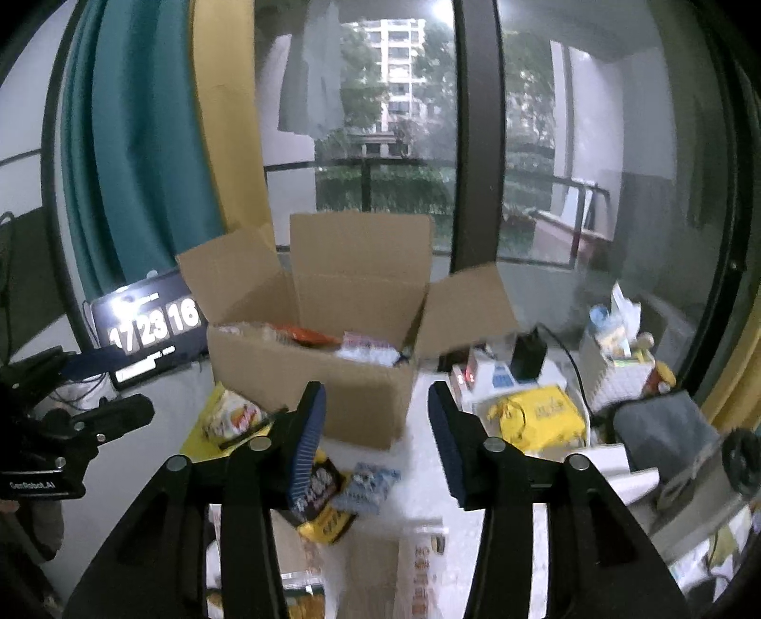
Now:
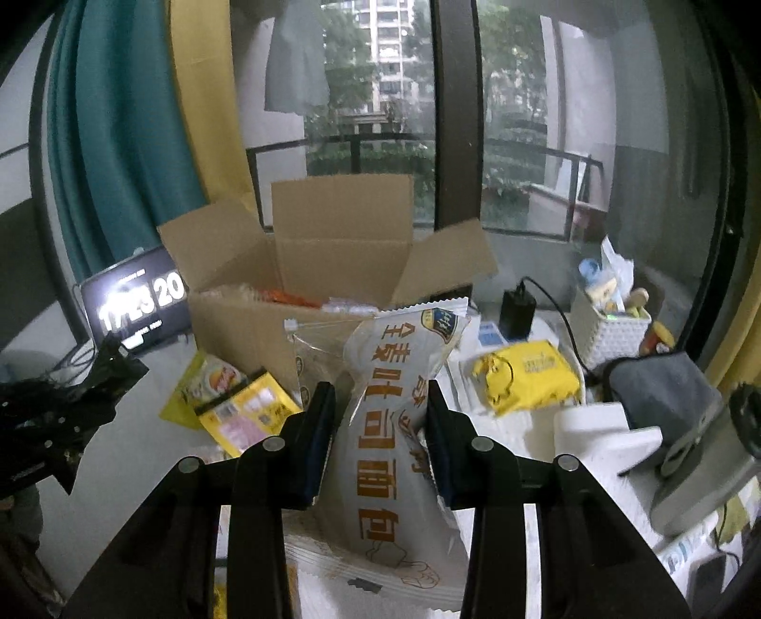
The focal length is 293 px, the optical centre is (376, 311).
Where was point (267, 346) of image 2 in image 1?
[288, 387]
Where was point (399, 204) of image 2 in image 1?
[418, 245]
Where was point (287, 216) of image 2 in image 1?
[306, 250]
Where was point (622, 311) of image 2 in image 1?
[628, 356]
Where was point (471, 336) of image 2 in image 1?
[485, 379]
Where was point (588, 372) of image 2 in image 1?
[593, 414]
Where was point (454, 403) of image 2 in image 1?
hidden
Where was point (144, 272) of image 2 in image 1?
[157, 296]
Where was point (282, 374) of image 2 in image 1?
hidden
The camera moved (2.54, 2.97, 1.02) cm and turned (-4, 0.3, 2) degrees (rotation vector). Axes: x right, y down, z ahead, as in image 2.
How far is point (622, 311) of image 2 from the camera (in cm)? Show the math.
Same point in image 1: (628, 356)
Lens distortion: too large to triangulate
Depth ≈ 28.0 cm
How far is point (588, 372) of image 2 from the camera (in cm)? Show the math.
Same point in image 1: (593, 414)
Lens distortion: too large to triangulate
Depth ≈ 30.5 cm
